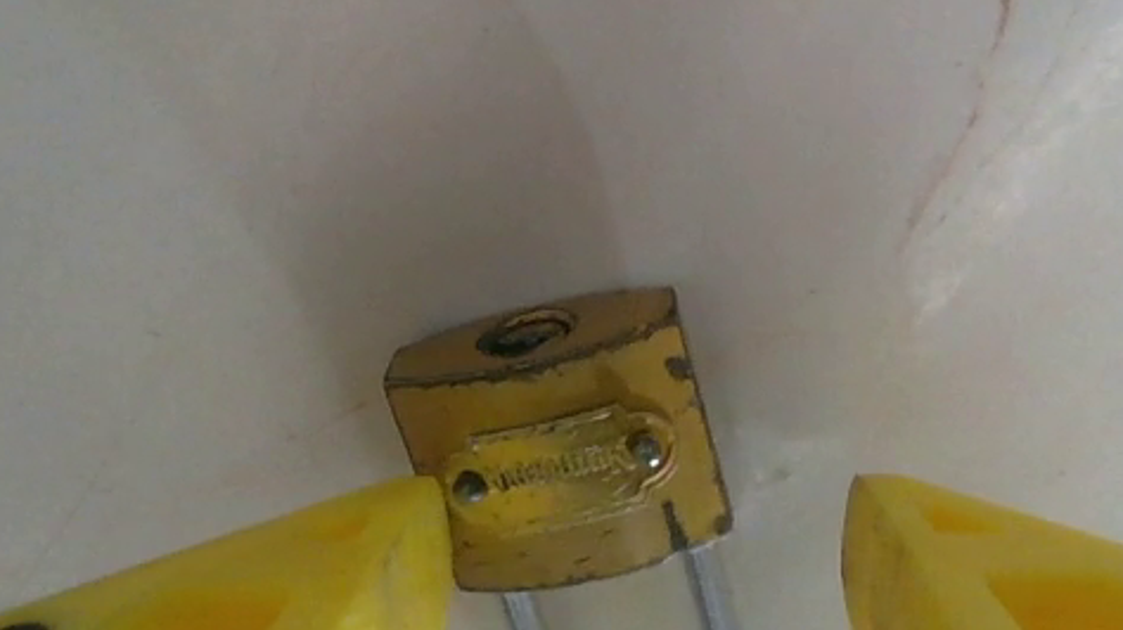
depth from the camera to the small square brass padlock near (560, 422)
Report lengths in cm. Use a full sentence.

The z-distance from the camera to the small square brass padlock near (560, 422) is 8.8 cm.

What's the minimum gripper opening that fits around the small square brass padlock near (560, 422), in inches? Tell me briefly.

The small square brass padlock near (560, 422) measures 1.1 in across.

